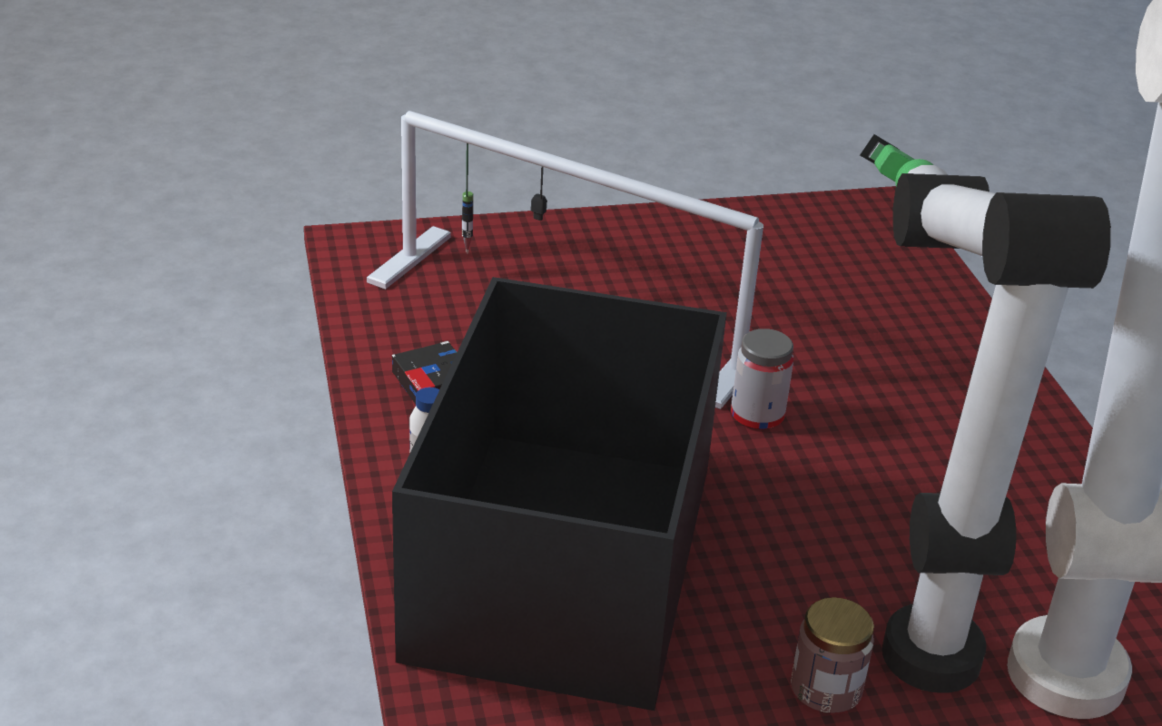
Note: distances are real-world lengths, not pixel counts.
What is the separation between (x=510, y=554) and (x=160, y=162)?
117.27 inches

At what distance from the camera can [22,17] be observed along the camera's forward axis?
16.035ft

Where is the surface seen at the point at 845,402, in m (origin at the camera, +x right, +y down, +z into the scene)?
(0.326, 0.049, 1.998)

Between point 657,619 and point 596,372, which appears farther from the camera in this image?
point 596,372

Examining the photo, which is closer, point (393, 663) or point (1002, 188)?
point (393, 663)

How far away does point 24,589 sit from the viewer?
289.9 centimetres

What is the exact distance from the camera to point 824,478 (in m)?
1.874

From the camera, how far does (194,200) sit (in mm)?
4053

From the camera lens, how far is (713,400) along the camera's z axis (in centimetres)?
176.8

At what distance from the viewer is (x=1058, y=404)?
79.46 inches

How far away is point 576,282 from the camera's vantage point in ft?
7.191

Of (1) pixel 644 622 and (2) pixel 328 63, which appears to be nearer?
(1) pixel 644 622

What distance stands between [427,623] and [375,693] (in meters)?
1.231

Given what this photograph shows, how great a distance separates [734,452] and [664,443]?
0.329ft

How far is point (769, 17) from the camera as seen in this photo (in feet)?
16.988

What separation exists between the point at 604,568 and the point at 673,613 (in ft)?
0.567

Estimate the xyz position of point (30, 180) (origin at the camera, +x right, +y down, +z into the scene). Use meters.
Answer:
(-1.390, -0.462, 4.092)

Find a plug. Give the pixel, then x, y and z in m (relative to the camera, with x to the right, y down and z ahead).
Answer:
[538,206], at (-0.053, -0.198, 2.054)
